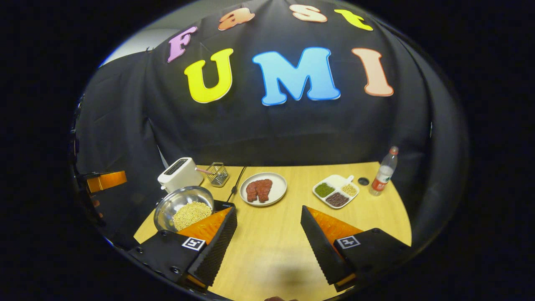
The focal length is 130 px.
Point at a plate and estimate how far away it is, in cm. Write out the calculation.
Position in the image: (277, 191)
Edge pixels: (239, 189), (286, 189)
Apparent size = 286 - 239 = 47 px
Actual size ~ 19.9 cm
Distance = focal length * actual size / apparent size = 130 * 19.9 / 47 = 55.0 cm
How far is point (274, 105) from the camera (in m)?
0.57
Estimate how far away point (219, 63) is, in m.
0.50
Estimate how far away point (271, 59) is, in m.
0.45
